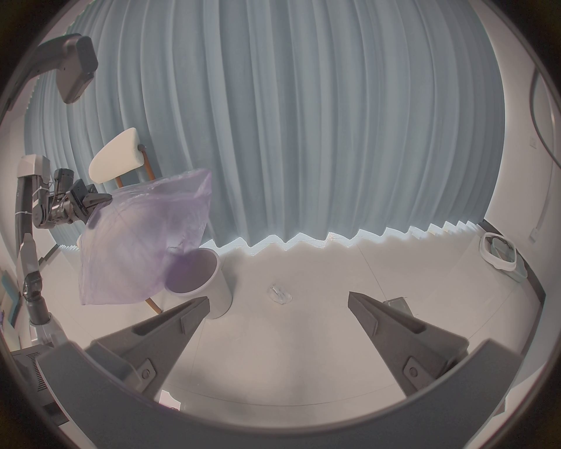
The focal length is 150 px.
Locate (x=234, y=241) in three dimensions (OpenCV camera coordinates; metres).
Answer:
(-0.311, 0.107, 1.005)

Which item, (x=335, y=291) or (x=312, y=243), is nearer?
(x=335, y=291)

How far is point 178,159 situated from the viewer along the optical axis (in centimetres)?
65.0

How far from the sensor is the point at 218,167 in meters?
0.70

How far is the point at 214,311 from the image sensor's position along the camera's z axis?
52.6 cm

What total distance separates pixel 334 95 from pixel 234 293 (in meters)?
0.98

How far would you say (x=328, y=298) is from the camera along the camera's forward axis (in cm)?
61.5

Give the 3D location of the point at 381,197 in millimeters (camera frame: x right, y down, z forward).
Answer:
(564, -158, 753)

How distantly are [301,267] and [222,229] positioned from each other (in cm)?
50.7

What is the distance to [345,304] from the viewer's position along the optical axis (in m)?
0.58

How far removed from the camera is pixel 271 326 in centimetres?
53.3

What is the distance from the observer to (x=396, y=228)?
859mm

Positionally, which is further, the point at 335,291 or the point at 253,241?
the point at 253,241

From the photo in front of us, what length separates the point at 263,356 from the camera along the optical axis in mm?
438

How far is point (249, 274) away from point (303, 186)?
0.53m

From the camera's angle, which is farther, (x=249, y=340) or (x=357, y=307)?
(x=249, y=340)

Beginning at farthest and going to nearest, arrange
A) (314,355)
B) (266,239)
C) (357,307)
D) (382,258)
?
1. (266,239)
2. (382,258)
3. (314,355)
4. (357,307)

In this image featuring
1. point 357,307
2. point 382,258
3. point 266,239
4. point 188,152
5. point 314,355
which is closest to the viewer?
point 357,307

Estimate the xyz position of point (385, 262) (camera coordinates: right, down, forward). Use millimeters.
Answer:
(582, 203, 734)

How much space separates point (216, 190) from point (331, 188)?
0.58 metres

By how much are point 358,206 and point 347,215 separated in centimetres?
8.3

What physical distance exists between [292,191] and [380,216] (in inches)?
21.56

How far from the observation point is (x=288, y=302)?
61.9 cm
